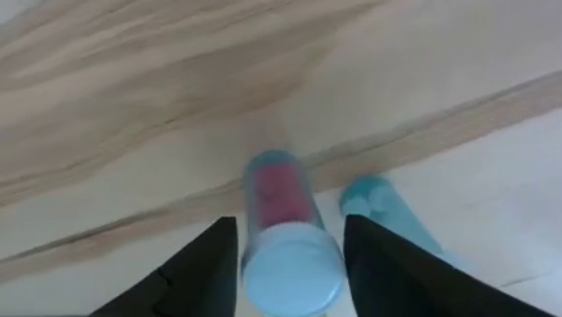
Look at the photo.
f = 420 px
**Question:** For this image, determine the depth of pixel (26, 188).
a: 5.9 inches
b: 3.6 inches
c: 9.9 inches
d: 2.2 inches
**Answer:** a: 5.9 inches

**Question:** For this image, determine the depth of pixel (183, 166).
a: 1.9 inches
b: 1.1 inches
c: 3.4 inches
d: 6.1 inches
**Answer:** d: 6.1 inches

**Question:** For this image, determine the depth of pixel (549, 71).
a: 21.7 inches
b: 3.3 inches
c: 6.2 inches
d: 11.6 inches
**Answer:** c: 6.2 inches

**Question:** For this image, determine the depth of pixel (368, 47).
a: 5.8 inches
b: 12.6 inches
**Answer:** a: 5.8 inches

**Question:** For this image, determine the depth of pixel (437, 158).
a: 6.5 inches
b: 3.6 inches
c: 11.6 inches
**Answer:** a: 6.5 inches

